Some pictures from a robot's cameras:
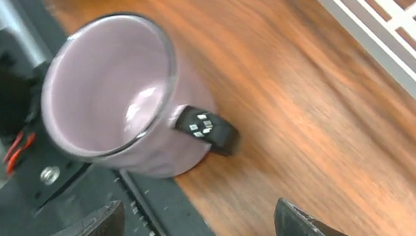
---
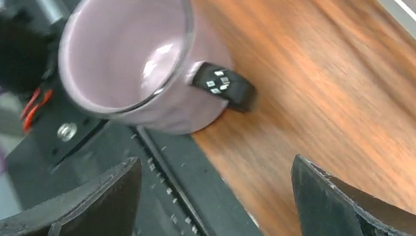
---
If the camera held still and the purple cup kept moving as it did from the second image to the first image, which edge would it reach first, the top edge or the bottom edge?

the bottom edge

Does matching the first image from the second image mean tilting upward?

yes

